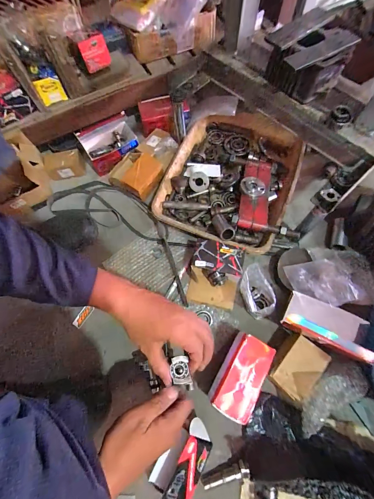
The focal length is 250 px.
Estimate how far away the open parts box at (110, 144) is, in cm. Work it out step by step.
Edge pixels: (86, 156), (134, 133)
True size ≈ 13.2 cm
Size in pixels = √((134 - 86)² + (156 - 133)²) = 53 px
Depth = focal length × true size / size in pixels = 250 × 13.2 / 53 = 62.3 cm
